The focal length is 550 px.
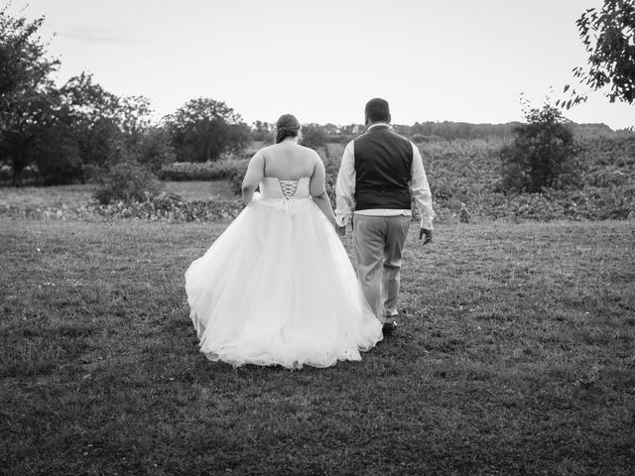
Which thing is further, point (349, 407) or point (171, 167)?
point (171, 167)

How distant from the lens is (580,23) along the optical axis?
6.72 metres

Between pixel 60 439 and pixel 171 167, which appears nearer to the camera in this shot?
pixel 60 439

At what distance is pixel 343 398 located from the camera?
5.20m

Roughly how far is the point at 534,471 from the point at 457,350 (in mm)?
2551

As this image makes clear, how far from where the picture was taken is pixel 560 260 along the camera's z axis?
11148mm

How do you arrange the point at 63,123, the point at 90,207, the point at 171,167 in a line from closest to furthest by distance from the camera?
1. the point at 90,207
2. the point at 171,167
3. the point at 63,123

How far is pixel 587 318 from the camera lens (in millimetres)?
7500

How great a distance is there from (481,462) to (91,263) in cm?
881

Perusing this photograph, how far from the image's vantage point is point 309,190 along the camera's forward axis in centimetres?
675

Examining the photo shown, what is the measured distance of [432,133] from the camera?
45.0m

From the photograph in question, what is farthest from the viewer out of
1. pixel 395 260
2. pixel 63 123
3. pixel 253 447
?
pixel 63 123

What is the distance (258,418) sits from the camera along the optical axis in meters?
4.77

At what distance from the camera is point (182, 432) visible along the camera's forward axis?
451cm

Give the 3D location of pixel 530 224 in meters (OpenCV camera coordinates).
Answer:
(6.64, -0.42, 17.03)

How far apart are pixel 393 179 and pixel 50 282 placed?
6193 millimetres

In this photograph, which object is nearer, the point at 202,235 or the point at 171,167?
the point at 202,235

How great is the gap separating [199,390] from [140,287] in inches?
162

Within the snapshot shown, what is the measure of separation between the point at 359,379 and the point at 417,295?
11.6 feet

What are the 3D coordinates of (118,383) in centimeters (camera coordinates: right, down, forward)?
(-199, 145, 545)

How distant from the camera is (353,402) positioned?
510cm

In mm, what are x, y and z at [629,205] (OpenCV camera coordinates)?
(11115, -1149, 19438)

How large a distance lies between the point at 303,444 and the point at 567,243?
10579 millimetres
